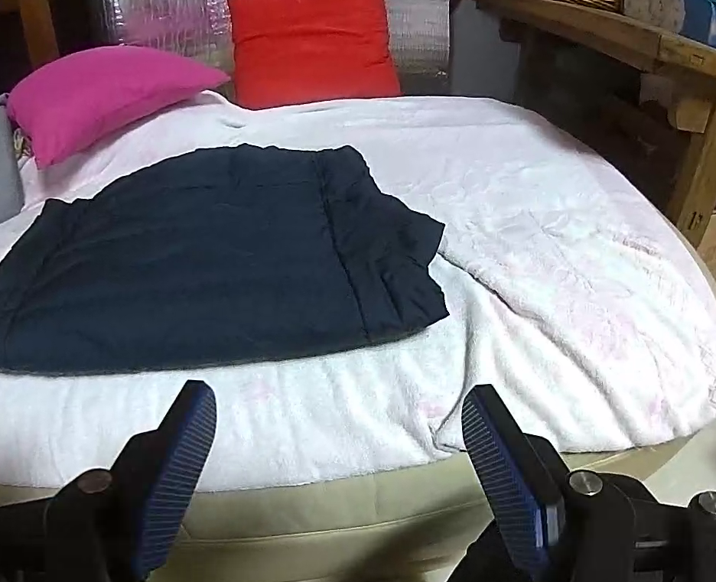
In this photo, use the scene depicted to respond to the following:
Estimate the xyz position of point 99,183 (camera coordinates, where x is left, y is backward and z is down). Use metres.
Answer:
(0.470, -0.752, -0.190)

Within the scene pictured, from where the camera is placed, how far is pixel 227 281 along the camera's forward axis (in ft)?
1.533

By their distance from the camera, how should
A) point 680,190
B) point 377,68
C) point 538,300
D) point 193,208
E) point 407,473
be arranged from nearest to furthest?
point 407,473 → point 538,300 → point 193,208 → point 680,190 → point 377,68

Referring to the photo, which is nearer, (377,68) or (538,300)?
(538,300)

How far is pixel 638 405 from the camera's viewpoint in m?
0.373

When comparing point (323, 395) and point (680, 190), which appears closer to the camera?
point (323, 395)

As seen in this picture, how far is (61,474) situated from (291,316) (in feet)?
0.874

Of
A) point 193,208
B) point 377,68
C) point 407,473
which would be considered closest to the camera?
point 407,473

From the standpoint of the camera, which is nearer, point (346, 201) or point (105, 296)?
point (105, 296)

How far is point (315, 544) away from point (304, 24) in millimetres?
1068

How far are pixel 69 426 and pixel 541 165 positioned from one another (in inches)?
28.32

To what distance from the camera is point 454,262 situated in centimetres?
49.2

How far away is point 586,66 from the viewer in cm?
100.3

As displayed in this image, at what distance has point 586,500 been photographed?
0.073 m

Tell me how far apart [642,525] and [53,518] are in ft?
0.352

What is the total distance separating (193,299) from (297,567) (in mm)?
299

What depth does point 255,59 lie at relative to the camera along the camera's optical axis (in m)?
0.999

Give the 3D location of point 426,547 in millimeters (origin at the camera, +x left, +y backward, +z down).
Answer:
(-76, -454, 278)

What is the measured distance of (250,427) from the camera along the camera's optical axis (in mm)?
364

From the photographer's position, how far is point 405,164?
0.694 m

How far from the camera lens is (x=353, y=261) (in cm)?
47.7

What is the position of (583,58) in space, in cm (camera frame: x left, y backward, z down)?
(-58.9, -100.9, -58.3)

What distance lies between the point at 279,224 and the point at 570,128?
3.095ft
